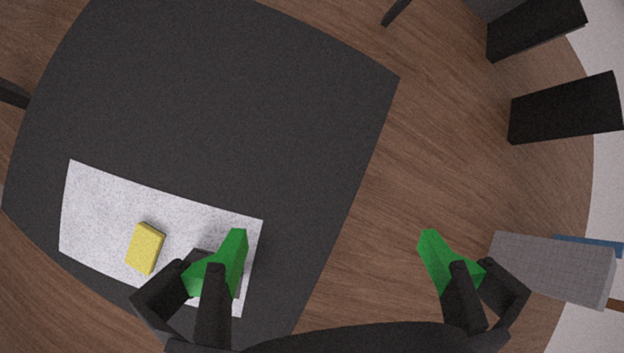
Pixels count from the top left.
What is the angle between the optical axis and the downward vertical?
14 degrees

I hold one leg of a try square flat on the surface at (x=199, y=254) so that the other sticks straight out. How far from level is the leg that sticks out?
1 degree

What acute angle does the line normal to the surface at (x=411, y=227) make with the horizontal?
90 degrees

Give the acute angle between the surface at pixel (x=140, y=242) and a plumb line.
90 degrees

